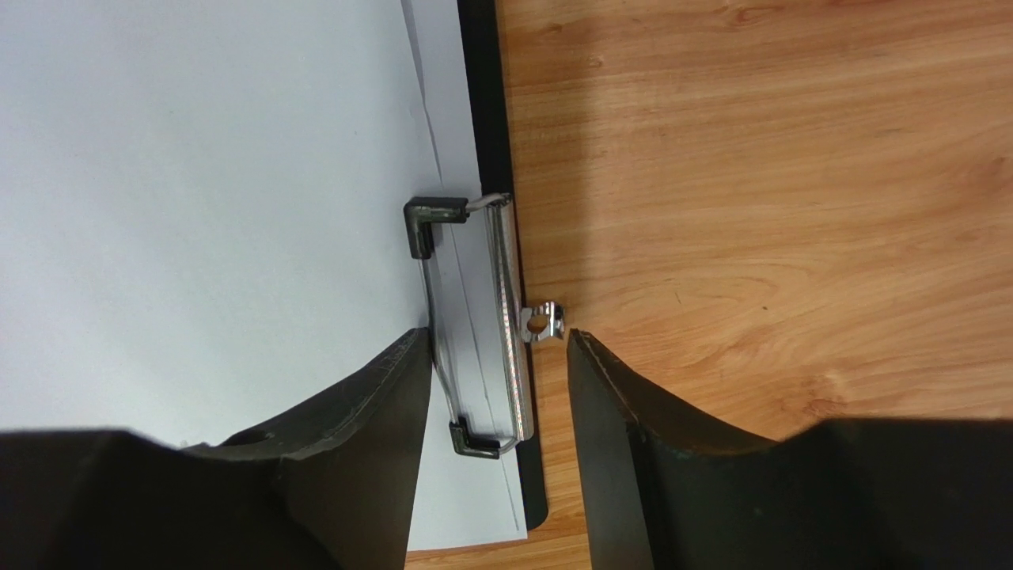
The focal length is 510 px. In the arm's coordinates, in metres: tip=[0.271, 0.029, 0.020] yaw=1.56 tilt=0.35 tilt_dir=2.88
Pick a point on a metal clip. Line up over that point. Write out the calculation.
Metal clip: pixel (514, 297)
Spot straight below the gripper: (497, 337)
Error right in the image ≈ 0.005 m
Error up in the image ≈ 0.014 m
Image right, in the arm's axes = (cos(yaw), sin(yaw)) = (cos(1.56), sin(1.56)) = (0.011, 1.000)
Image up, in the arm's axes = (-sin(yaw), cos(yaw)) = (-1.000, 0.011)
Move = error right * image right + error up * image up = 0.005 * (0.011, 1.000) + 0.014 * (-1.000, 0.011) = (-0.014, 0.005) m
New position = tip + move = (0.271, 0.029) + (-0.014, 0.005) = (0.257, 0.034) m
Distance to move = sqrt((-0.014)^2 + 0.005^2) = 0.015 m
Lined up before the move (within 0.02 m)? 0.015 < 0.02, so yes
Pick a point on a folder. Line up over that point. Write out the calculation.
Folder: pixel (478, 119)
Spot straight below the gripper: (497, 337)
Error right in the image ≈ -0.004 m
Error up in the image ≈ 0.063 m
Image right, in the arm's axes = (cos(yaw), sin(yaw)) = (cos(1.56), sin(1.56)) = (0.011, 1.000)
Image up, in the arm's axes = (-sin(yaw), cos(yaw)) = (-1.000, 0.011)
Move = error right * image right + error up * image up = -0.004 * (0.011, 1.000) + 0.063 * (-1.000, 0.011) = (-0.063, -0.003) m
New position = tip + move = (0.271, 0.029) + (-0.063, -0.003) = (0.208, 0.026) m
Distance to move = sqrt((-0.063)^2 + (-0.003)^2) = 0.063 m
Lined up before the move (within 0.02 m)? 0.063 >= 0.02, so no
